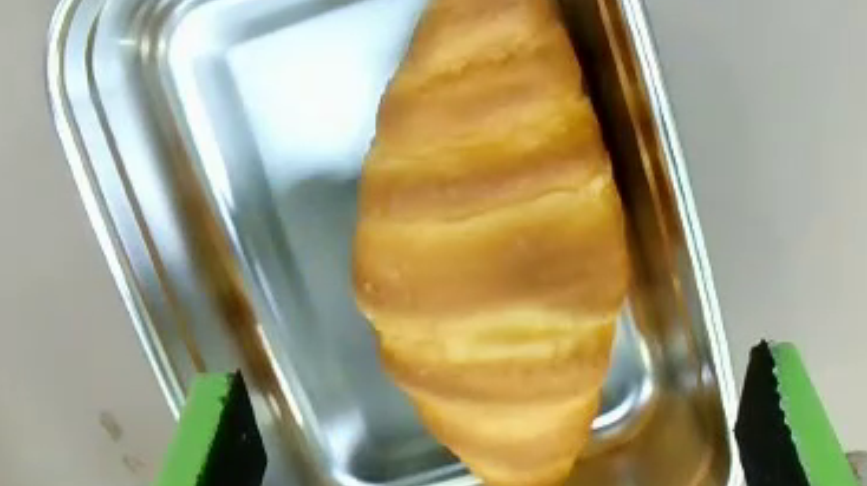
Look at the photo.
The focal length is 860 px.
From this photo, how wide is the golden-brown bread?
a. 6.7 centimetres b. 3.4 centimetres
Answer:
a
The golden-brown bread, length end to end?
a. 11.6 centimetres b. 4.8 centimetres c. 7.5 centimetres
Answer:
a
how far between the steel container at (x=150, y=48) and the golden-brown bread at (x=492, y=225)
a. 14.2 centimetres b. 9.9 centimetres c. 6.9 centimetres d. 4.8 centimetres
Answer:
b
